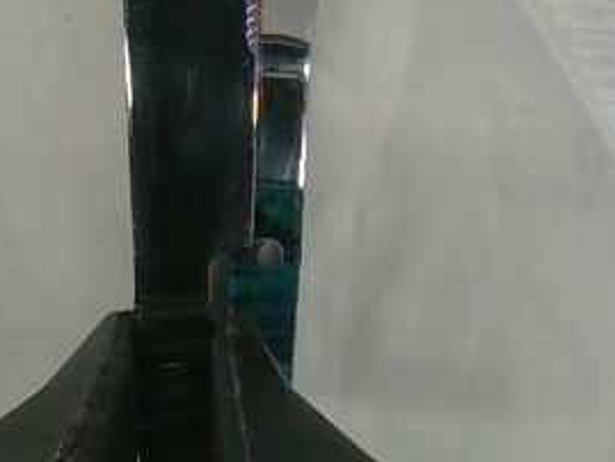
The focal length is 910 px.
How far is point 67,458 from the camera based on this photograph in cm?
8.5

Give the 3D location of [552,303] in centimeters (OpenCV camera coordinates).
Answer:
(4.5, 1.3, 17.4)

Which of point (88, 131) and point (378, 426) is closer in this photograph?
point (88, 131)

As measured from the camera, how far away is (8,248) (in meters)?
0.164

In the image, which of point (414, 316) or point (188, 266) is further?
point (414, 316)

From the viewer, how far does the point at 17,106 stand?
15.6 centimetres

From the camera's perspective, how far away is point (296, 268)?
160 millimetres

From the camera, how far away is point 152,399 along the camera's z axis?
0.131 meters

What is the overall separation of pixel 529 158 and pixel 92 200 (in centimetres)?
7.8

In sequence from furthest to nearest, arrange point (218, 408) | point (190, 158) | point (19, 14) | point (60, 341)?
1. point (60, 341)
2. point (19, 14)
3. point (190, 158)
4. point (218, 408)

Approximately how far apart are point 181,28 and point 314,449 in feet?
0.195

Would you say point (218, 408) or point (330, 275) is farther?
point (330, 275)

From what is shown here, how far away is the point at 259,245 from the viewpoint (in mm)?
154

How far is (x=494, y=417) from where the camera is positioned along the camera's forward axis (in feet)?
0.595

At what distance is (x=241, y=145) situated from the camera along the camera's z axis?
0.416 ft

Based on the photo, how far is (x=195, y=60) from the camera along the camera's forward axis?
0.121m

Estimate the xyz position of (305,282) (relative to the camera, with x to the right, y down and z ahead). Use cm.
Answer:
(-0.1, 1.0, 17.0)

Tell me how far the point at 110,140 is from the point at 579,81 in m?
0.082

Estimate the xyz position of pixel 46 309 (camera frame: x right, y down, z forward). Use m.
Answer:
(-0.050, 0.015, 0.168)

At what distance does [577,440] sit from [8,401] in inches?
4.43

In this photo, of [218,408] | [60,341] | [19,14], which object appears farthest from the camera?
[60,341]
